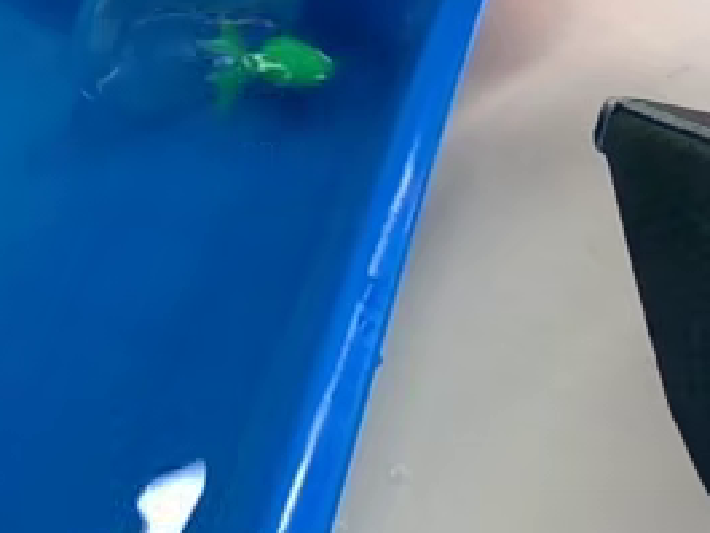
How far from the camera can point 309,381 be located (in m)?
0.14

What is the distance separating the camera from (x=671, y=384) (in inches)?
3.70

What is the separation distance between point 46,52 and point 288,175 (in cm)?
7.7

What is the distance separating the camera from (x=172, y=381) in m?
0.22

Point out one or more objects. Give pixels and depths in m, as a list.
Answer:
- green fish [269,65]: 0.286 m

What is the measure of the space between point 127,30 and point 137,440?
117 mm

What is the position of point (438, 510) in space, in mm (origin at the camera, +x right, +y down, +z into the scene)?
(16, 50, 227)

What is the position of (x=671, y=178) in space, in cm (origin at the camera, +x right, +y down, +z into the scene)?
(2.5, -0.7, 9.1)

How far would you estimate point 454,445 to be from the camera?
239 millimetres

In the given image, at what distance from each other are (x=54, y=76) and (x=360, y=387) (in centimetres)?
17.1

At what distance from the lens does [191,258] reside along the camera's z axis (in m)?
0.25

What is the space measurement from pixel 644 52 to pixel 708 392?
314 mm

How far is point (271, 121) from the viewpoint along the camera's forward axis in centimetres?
28.2

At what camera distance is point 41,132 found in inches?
10.26

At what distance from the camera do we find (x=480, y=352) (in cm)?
25.8
